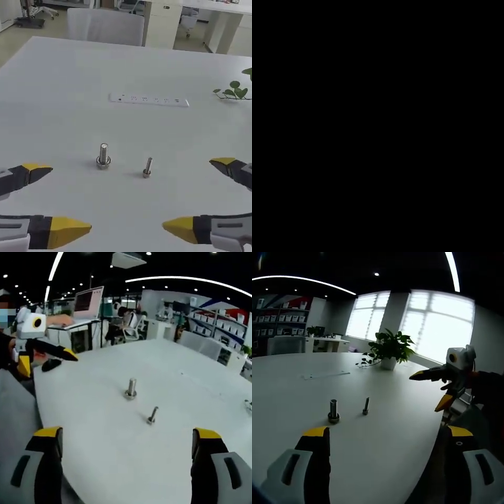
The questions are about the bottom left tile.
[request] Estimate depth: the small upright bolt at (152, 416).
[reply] That's 270 mm.
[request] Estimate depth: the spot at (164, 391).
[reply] That's 399 mm.
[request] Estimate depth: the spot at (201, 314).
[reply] That's 3030 mm.
